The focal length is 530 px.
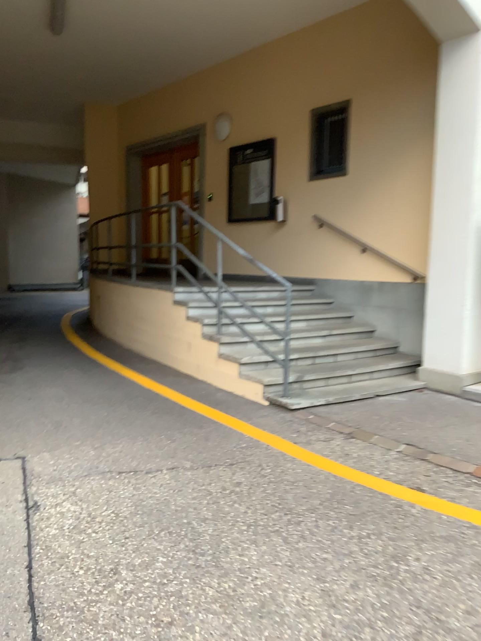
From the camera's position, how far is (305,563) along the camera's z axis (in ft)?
7.66

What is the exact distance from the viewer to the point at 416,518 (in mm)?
2740

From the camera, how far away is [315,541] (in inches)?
99.0

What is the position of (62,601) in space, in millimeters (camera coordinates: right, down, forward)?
(-684, 1112, 2053)

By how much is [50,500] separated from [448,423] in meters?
2.96

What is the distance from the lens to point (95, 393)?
181 inches

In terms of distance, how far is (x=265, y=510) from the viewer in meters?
2.78

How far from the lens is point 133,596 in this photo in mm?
2090

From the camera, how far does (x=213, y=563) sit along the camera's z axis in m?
2.31

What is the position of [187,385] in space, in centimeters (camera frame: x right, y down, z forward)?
(-48, 67, 491)

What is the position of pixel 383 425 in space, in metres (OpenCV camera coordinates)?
(1.11, 0.86, 4.08)

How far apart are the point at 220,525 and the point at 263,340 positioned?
2.36 metres

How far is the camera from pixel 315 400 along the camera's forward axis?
4.51 metres

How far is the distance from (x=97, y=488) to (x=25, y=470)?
1.57 ft

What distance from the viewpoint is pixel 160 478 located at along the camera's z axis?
3080 millimetres

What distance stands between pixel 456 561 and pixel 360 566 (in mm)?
448

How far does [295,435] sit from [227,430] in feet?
1.62
